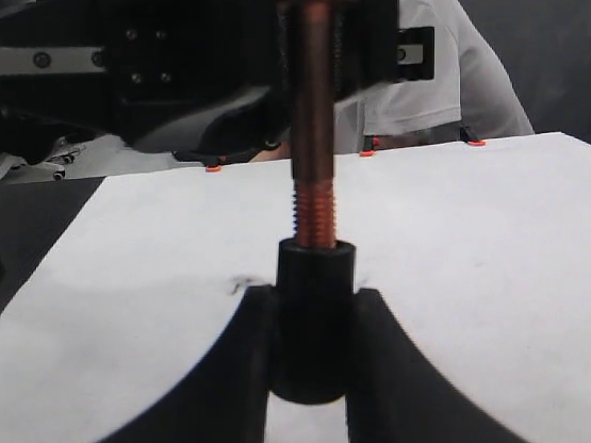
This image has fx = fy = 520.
the surface at x=424, y=35 distance to camera (millimeters): 188
deeper object, the surface at x=345, y=223 vs the surface at x=386, y=68: surface at x=345, y=223
range to the surface at x=122, y=59 (millimeters): 135
